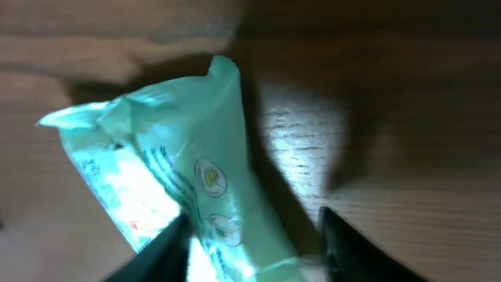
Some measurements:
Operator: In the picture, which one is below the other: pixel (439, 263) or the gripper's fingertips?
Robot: Pixel (439, 263) appears below the gripper's fingertips in the picture.
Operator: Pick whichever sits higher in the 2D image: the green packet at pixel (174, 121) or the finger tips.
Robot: In the 2D image, the green packet at pixel (174, 121) appears higher than the finger tips.
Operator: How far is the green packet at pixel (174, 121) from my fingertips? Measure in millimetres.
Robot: That's about 50 millimetres.
